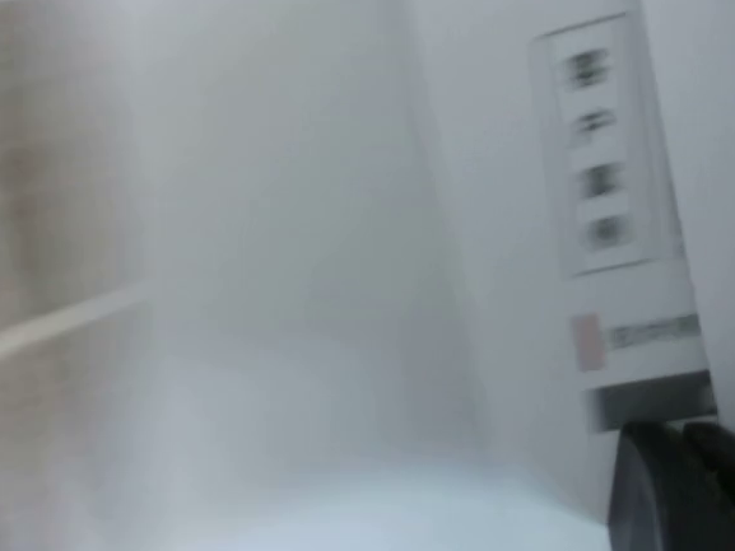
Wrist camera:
Camera-to-point at (133, 446) range? Use a full sentence. Looking through the camera, the point at (133, 446) is about 13.0 centimeters away.
Tell me the distance from the viewpoint to the point at (49, 214). Use a full sentence. In this image, the depth of the point at (49, 214) is roughly 12.6 centimeters.
What is the direct line distance between the point at (42, 110) and the point at (133, 446)? Use a full sentence. The estimated distance from the point at (133, 446) to the point at (42, 110) is 5.7 centimeters.
Checking: how far is the point at (115, 309) from my camera right now? Use a full sentence. Seen from the camera, the point at (115, 309) lies at a depth of 12.8 centimeters.
The point at (97, 52) from the point at (42, 236), distance? Use a full sentence. The distance of the point at (97, 52) from the point at (42, 236) is about 3.1 centimeters.
Tell me the distance between the camera and the point at (97, 52). Use a full sentence. The camera is separated from the point at (97, 52) by 12.8 centimeters.
What distance separates the point at (42, 110) from the camera? Use a full sentence. The camera is separated from the point at (42, 110) by 12.6 centimeters.
I want to know how far the point at (240, 9) is from the camera. Use a full sentence. Seen from the camera, the point at (240, 9) lies at a depth of 12.9 centimeters.
